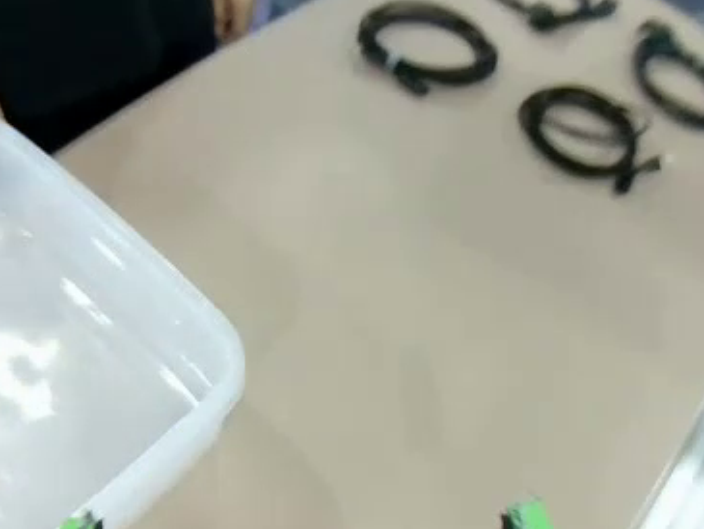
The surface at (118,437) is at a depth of 47.4 cm.
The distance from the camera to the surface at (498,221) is 64.1 cm.
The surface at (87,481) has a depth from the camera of 45.1 cm.
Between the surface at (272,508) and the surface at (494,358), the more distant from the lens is the surface at (494,358).
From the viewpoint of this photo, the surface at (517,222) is 64.4 cm away.
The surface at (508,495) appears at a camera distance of 48.9 cm.
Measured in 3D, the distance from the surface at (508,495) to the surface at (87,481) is 30.6 cm.
